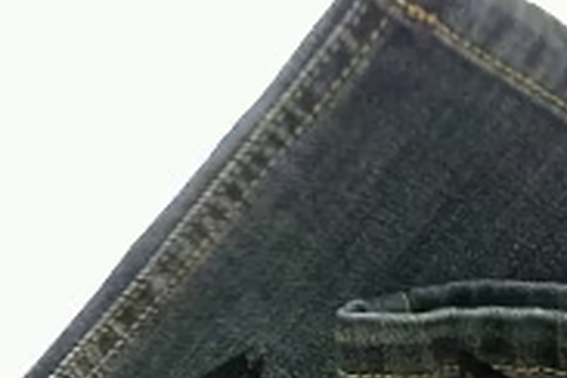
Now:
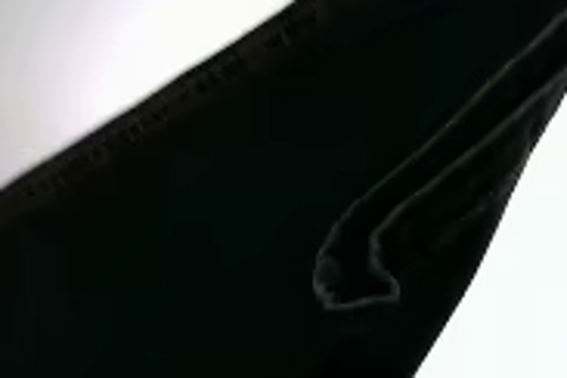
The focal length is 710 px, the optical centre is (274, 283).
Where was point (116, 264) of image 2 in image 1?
out of view
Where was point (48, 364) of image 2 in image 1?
out of view
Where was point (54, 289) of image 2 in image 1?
out of view
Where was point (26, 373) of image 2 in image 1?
out of view
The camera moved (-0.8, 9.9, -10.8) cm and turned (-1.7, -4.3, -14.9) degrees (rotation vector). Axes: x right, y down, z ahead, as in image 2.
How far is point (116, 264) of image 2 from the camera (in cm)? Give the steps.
Match in image 1: out of view, so can't triangulate
Depth by eye ≈ 31.1 cm
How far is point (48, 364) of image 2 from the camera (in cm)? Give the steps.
Match in image 1: out of view, so can't triangulate
Depth by eye ≈ 32.1 cm
